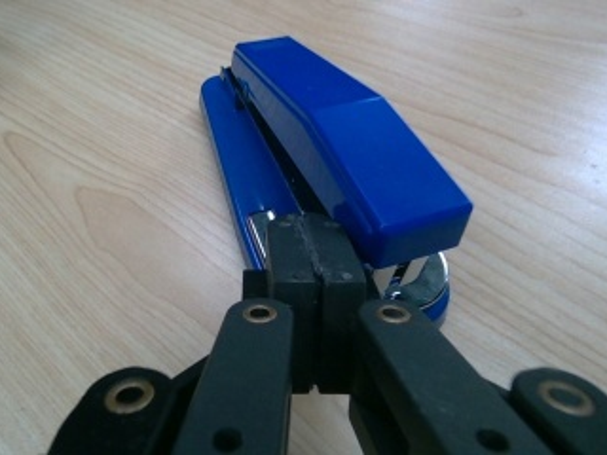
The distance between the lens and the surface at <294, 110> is 4 inches.
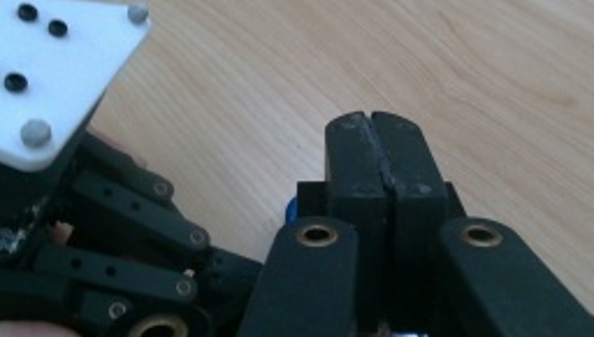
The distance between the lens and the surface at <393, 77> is 11 inches.
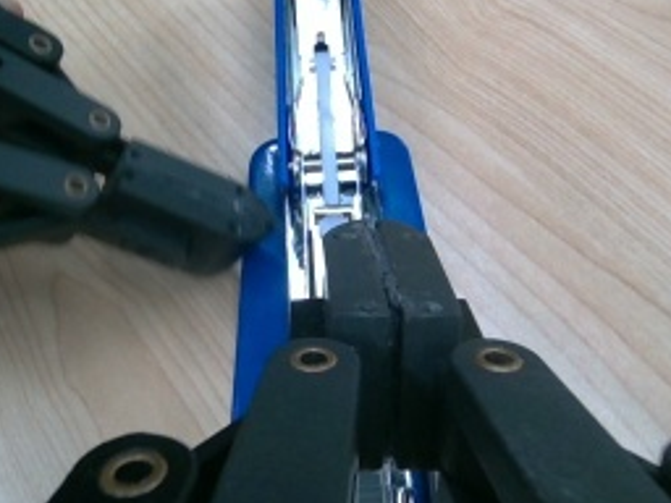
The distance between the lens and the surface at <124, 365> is 6 inches.
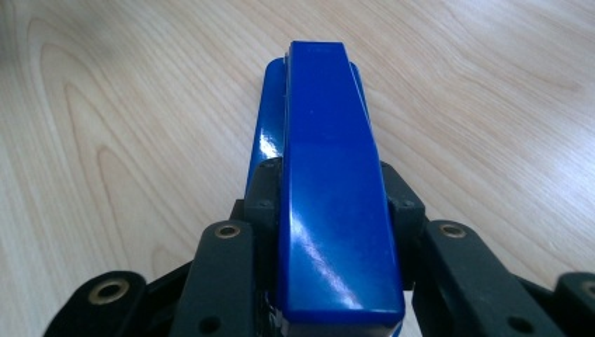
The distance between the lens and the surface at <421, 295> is 3 inches.
